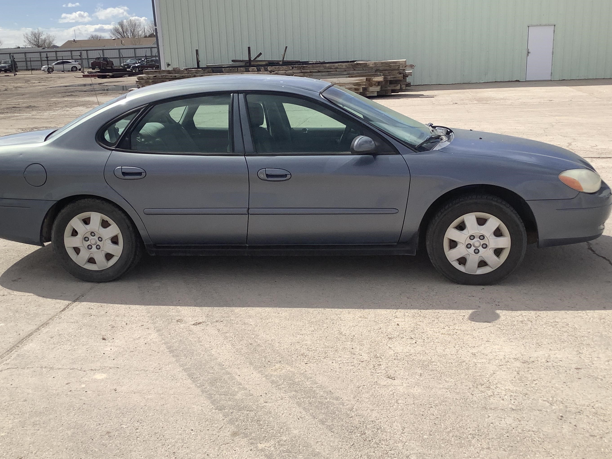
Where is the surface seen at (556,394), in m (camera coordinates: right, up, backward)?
(1.21, -0.79, -3.02)

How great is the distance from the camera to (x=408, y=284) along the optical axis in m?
4.48

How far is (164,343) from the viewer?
12.1 feet

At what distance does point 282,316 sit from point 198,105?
1745mm

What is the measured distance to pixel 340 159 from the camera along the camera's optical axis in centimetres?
435

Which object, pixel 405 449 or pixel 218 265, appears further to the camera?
pixel 218 265

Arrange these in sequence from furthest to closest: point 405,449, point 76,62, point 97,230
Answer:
point 76,62
point 97,230
point 405,449

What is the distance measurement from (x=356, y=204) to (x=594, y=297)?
5.61 feet

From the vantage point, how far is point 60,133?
4694 mm

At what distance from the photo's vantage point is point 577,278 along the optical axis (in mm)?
4523

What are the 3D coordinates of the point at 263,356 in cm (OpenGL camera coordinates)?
(-24, -71, -348)

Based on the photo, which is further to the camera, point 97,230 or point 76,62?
point 76,62

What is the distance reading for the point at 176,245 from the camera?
460cm

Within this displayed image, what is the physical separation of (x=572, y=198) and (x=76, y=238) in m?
3.55

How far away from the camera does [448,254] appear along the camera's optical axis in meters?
4.35

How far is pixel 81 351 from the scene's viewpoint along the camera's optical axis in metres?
3.60

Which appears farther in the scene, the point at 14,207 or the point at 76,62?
the point at 76,62

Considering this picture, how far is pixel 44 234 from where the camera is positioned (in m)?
4.66

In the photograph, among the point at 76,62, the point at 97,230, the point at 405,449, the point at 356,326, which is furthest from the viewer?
the point at 76,62

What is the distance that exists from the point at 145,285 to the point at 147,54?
80.4 m

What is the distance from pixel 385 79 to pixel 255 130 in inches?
724

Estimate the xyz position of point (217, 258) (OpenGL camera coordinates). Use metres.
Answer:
(-0.73, -0.24, -5.17)

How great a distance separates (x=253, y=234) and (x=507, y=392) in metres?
2.11
